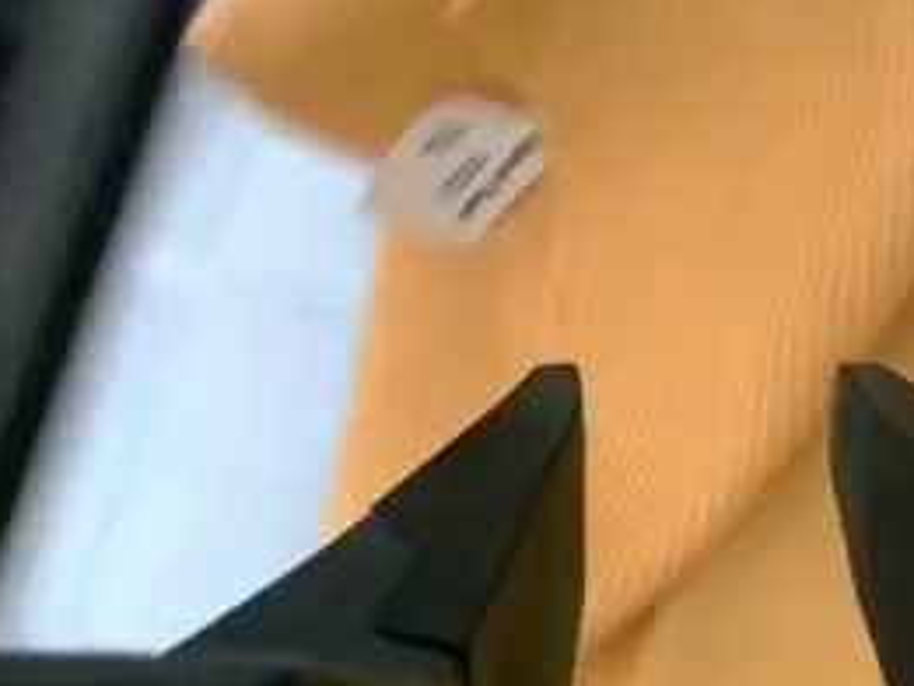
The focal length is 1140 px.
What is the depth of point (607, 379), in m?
0.241
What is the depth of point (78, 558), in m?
0.367
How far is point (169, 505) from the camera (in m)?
0.350
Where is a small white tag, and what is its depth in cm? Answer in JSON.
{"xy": [464, 169], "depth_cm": 26.1}
